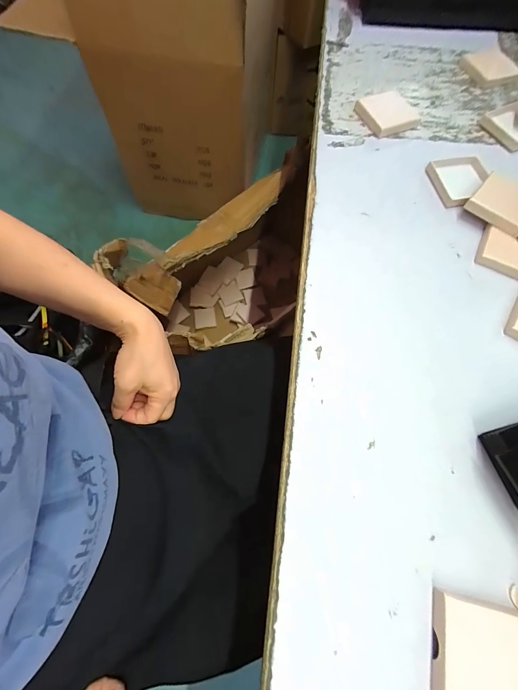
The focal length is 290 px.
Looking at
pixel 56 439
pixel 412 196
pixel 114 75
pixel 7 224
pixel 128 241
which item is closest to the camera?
pixel 56 439

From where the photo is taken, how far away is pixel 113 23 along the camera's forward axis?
85.2 cm

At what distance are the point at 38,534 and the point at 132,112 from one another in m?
1.490

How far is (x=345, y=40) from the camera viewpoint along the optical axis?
53.8cm

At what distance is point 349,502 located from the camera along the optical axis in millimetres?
307

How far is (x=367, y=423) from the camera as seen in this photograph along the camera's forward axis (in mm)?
320

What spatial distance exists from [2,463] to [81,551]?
4.04 inches

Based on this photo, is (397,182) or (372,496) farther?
(397,182)

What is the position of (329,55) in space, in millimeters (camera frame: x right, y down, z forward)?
(126, -515, 524)

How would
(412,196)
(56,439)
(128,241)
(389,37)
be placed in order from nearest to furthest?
(56,439), (412,196), (389,37), (128,241)

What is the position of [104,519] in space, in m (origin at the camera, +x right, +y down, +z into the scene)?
(-0.121, 0.138, 0.232)

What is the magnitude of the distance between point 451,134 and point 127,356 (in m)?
0.578

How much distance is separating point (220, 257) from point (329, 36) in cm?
70.4

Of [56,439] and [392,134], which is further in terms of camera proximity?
[392,134]

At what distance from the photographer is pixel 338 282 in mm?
351

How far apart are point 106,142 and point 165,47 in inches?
39.61

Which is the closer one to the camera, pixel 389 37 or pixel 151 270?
pixel 389 37

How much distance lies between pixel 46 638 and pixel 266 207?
85.6cm

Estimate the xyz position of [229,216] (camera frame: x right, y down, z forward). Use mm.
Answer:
(-87, -373, 855)

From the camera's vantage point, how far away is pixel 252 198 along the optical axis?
0.842 m

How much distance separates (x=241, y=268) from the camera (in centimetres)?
118.1

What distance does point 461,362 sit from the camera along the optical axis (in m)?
0.335

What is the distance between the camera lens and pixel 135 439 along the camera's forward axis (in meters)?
0.315
